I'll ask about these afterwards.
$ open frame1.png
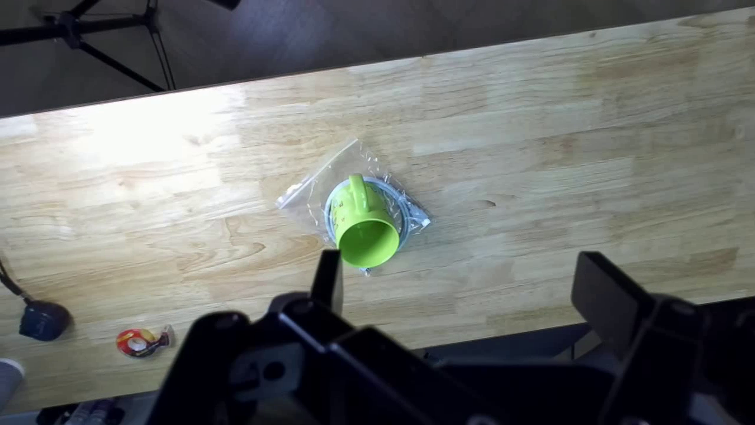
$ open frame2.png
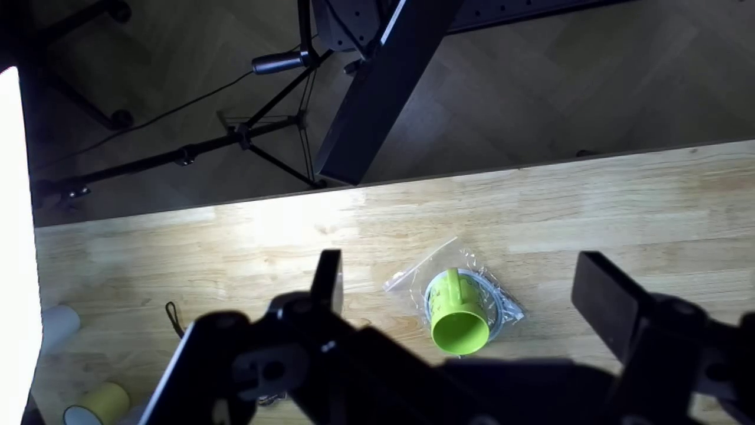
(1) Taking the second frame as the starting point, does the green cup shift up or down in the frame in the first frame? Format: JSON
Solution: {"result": "up"}
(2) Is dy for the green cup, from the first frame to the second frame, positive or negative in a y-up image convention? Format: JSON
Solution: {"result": "negative"}
